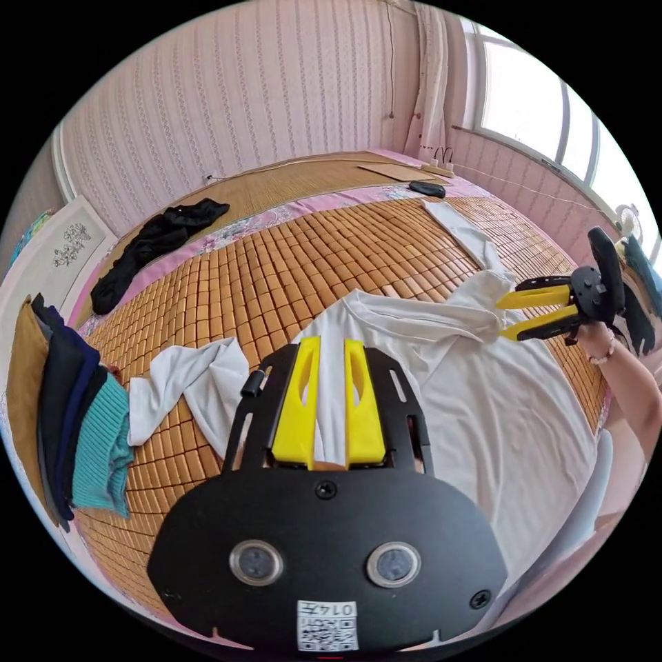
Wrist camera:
the spot at pixel (468,235) depth value - 45.3 centimeters.
the spot at pixel (334,442) observed depth - 21.9 centimeters.
the spot at pixel (468,235) → the spot at pixel (163,344) length - 83.7 centimeters.
range to the spot at pixel (196,230) - 55.0 centimeters.
